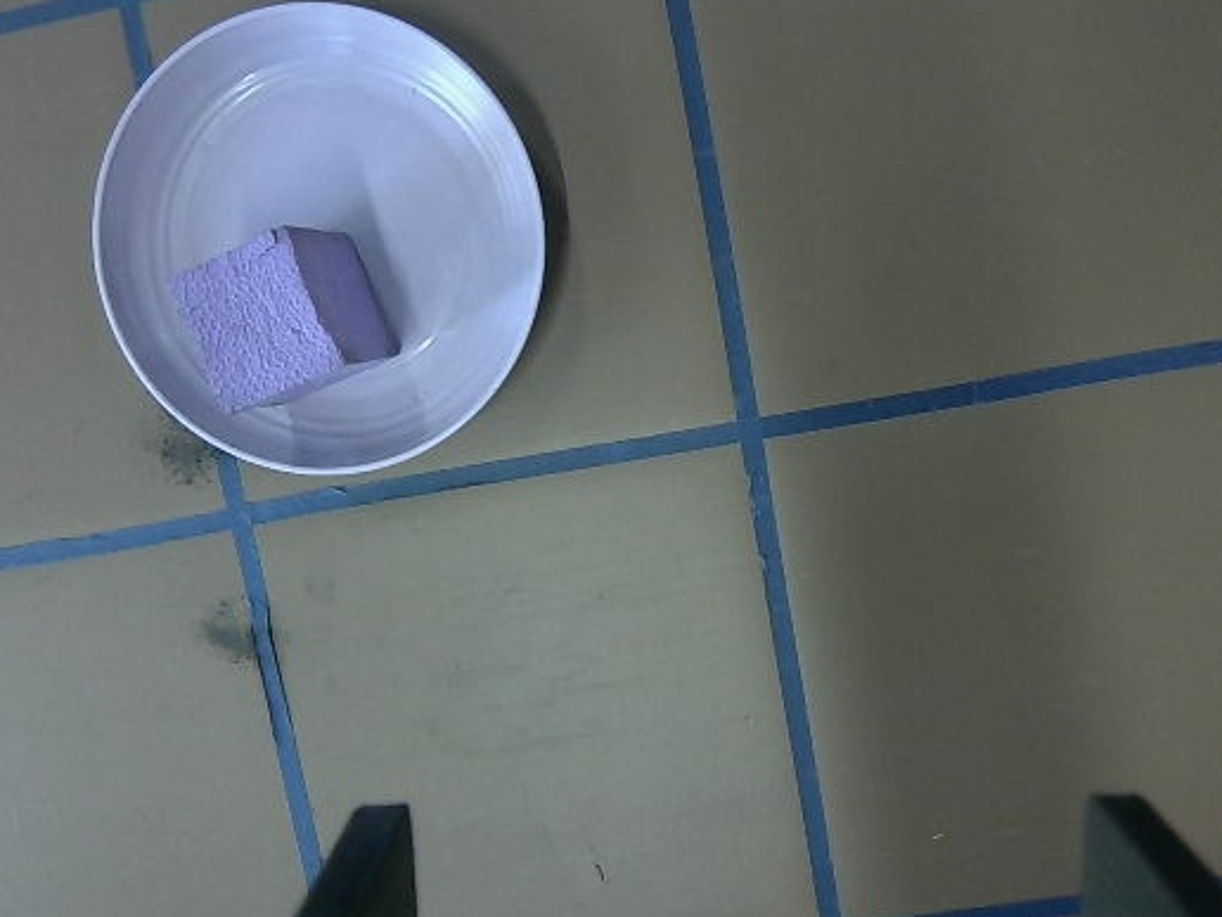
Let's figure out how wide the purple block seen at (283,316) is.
7.5 cm
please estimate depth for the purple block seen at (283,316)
42.4 cm
